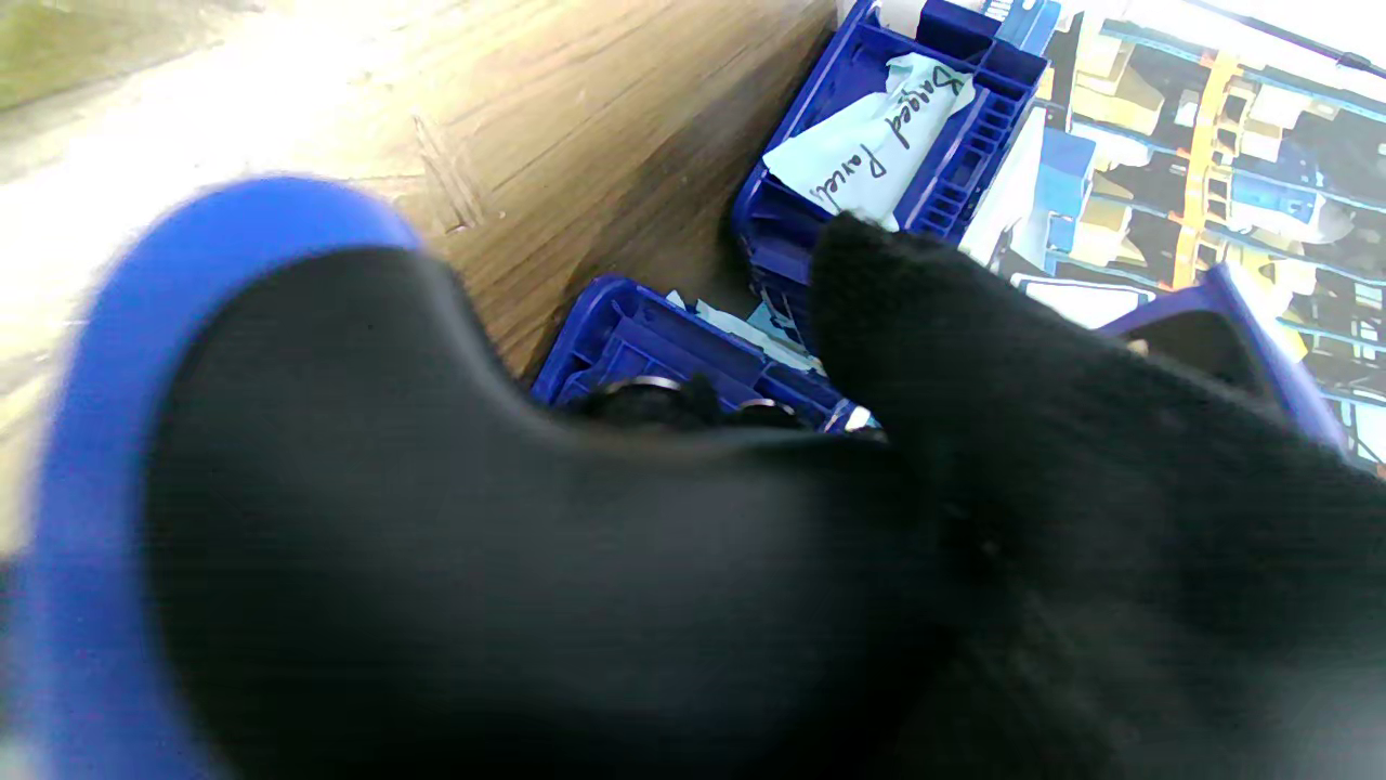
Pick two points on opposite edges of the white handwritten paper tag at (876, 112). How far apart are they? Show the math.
Actual size ~ 12.1 cm
Opposite edges: (822, 207), (911, 53)
Size in pixels = sqrt((911 - 822)**2 + (207 - 53)**2) = 178 px
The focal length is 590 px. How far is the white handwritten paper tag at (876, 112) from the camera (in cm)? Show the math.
Depth = focal length * actual size / size in pixels = 590 * 12.1 / 178 = 40.1 cm
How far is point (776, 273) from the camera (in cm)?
39.2
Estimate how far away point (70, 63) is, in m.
0.11
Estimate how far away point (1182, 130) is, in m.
0.80
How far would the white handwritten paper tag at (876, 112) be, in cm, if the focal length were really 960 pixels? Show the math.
Depth = focal length * actual size / size in pixels = 960 * 12.1 / 178 = 65.3 cm
